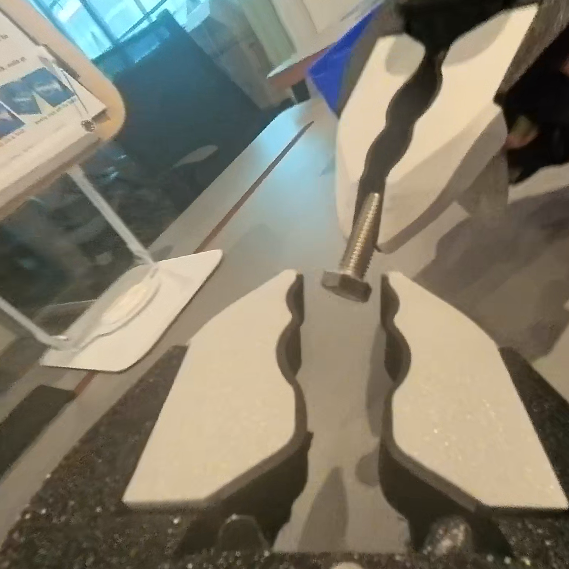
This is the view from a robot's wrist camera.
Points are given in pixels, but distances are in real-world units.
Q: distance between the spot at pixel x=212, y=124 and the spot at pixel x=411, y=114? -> Roughly 50 inches.
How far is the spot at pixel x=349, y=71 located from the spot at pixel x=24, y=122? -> roughly 15 inches
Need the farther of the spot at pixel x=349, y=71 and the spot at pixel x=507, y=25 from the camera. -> The spot at pixel x=349, y=71 is more distant.
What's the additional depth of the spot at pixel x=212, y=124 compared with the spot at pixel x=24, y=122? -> Roughly 35 inches farther from the camera.
